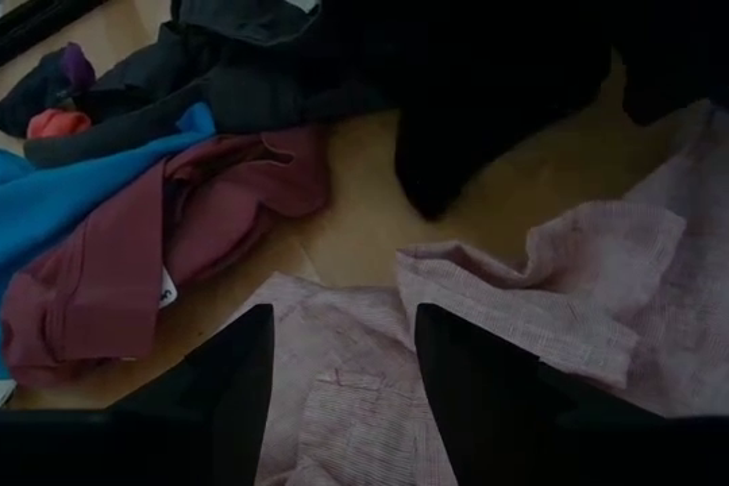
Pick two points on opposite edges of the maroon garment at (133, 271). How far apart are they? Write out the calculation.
Physical size: about 22.5 cm
Opposite edges: (10, 371), (311, 128)
Size in the image = sqrt((311 - 10)^2 + (371 - 128)^2) = 387 px
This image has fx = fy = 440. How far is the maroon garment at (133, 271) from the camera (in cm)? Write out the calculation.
Depth = focal length * physical size / size in the image = 440 * 22.5 / 387 = 25.6 cm
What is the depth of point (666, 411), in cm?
14.9
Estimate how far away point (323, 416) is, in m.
0.19
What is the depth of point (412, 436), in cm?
16.0
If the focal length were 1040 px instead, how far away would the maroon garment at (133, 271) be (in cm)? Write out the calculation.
Depth = focal length * physical size / size in the image = 1040 * 22.5 / 387 = 60.5 cm
